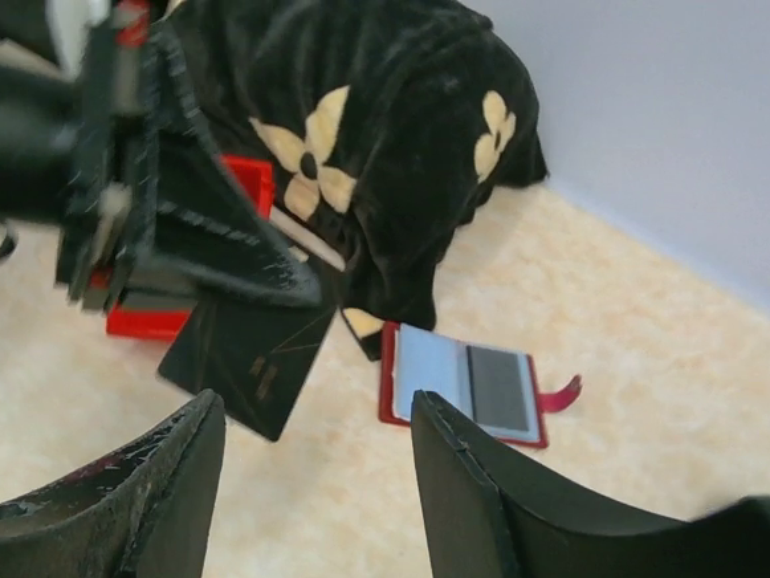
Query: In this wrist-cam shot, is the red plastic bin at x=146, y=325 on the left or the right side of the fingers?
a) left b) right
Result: a)
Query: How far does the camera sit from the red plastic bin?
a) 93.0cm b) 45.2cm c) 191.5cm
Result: b)
